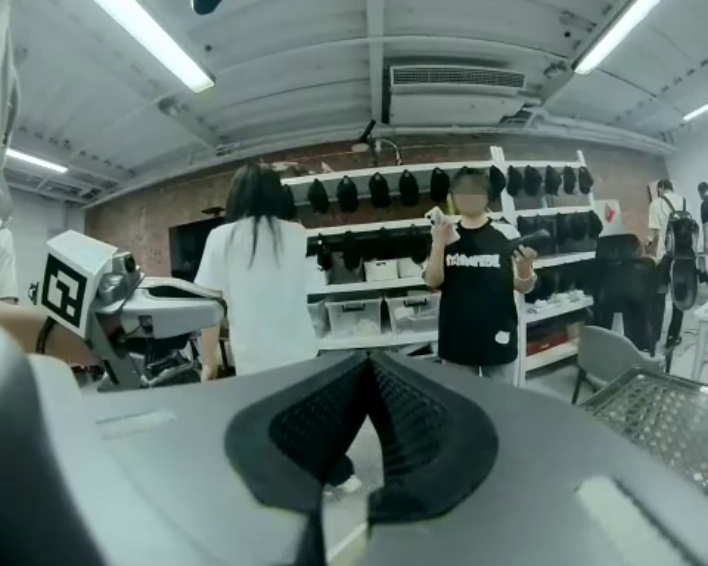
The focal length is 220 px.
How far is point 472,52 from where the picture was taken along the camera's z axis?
1.07m

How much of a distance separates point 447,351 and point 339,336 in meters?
0.88

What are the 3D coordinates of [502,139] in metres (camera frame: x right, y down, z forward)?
(1.663, -1.563, 1.849)

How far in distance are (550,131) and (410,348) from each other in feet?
9.01

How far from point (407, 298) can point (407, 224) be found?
519mm

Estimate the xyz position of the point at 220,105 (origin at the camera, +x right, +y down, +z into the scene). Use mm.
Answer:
(-1401, -1720, 1636)

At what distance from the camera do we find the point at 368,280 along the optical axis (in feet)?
5.19

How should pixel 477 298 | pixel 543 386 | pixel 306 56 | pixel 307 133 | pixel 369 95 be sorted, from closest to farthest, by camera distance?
pixel 477 298, pixel 306 56, pixel 543 386, pixel 369 95, pixel 307 133

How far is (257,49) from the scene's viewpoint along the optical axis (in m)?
1.06

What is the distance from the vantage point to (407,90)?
1396 millimetres

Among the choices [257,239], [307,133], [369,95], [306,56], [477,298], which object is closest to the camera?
[257,239]

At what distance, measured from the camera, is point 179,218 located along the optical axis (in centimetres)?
239.7

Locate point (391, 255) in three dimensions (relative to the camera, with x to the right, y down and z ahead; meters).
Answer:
(0.264, -0.189, 1.539)

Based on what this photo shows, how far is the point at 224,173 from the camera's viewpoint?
227.3 cm

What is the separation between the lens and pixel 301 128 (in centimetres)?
215.4

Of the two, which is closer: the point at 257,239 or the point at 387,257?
the point at 257,239

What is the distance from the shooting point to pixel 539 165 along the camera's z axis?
4.187 ft

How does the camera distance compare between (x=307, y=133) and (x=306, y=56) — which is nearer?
(x=306, y=56)

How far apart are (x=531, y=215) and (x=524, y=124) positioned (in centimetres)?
131.0

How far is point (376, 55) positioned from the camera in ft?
3.58

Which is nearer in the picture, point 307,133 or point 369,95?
point 369,95

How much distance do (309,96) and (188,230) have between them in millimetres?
1801

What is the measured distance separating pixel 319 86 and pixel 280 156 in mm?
887
